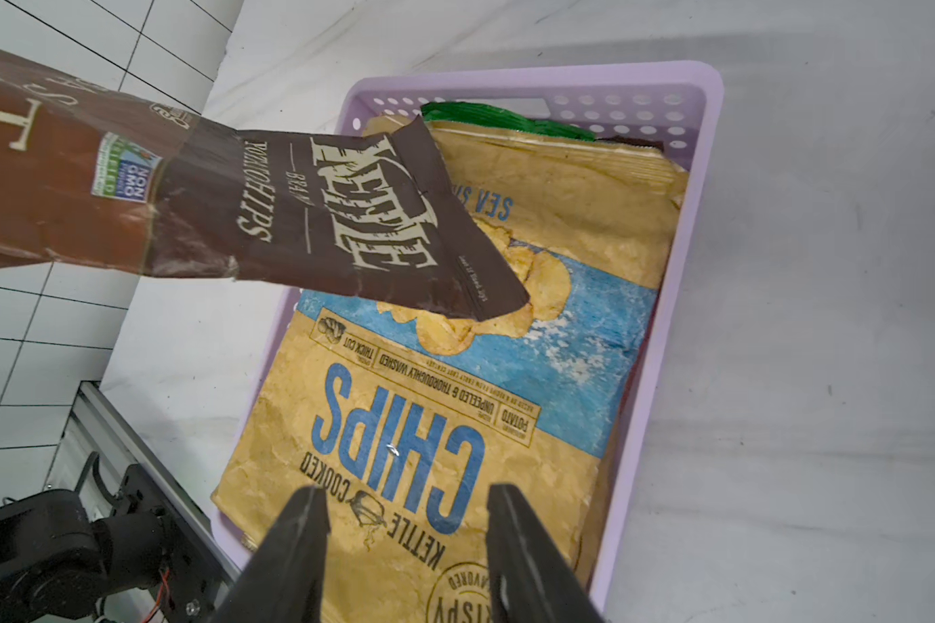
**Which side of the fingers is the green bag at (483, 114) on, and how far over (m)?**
Right: 0.050 meters.

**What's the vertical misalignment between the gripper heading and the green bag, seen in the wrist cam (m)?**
Up: 0.028 meters.

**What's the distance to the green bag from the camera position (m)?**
About 0.306 meters.

